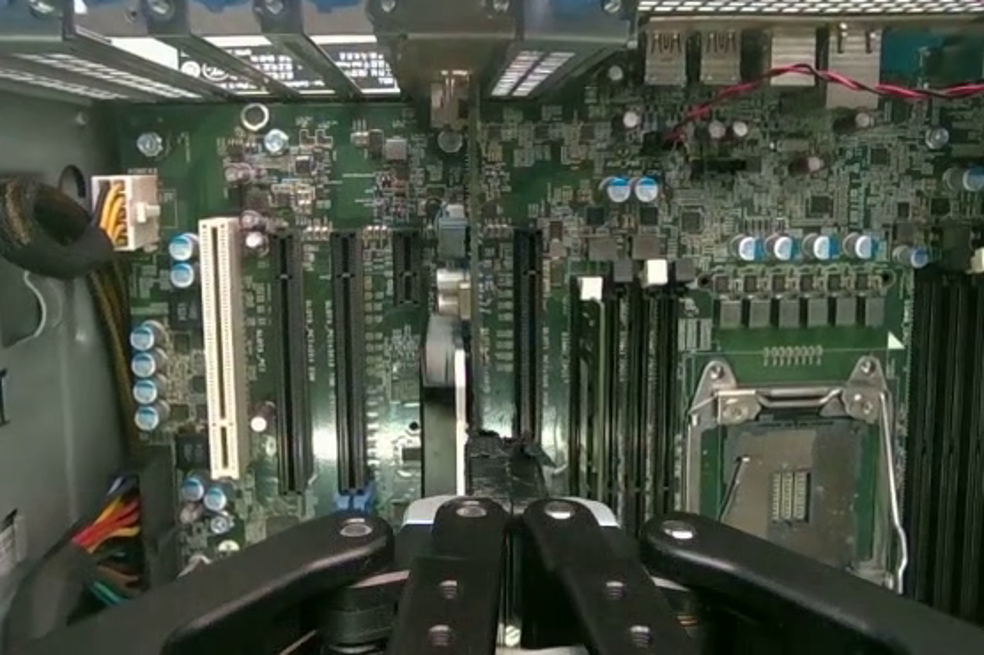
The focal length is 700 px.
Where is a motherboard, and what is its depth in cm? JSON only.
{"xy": [676, 301], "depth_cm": 24.0}
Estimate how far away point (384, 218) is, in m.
0.237
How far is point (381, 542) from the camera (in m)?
0.099
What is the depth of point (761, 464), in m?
0.249
